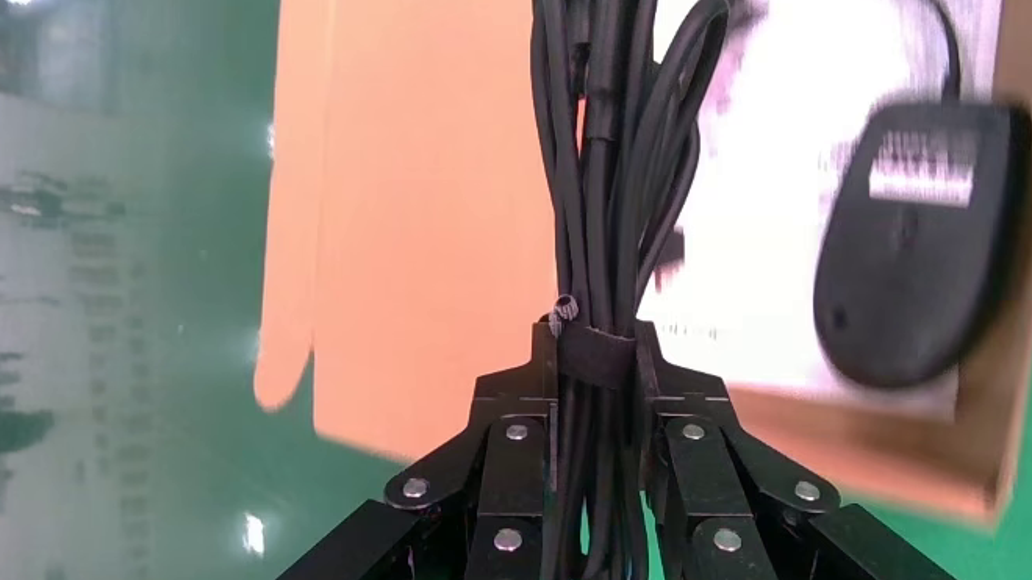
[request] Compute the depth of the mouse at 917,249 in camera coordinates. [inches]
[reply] 9 inches
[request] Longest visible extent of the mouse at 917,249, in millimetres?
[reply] 103 millimetres
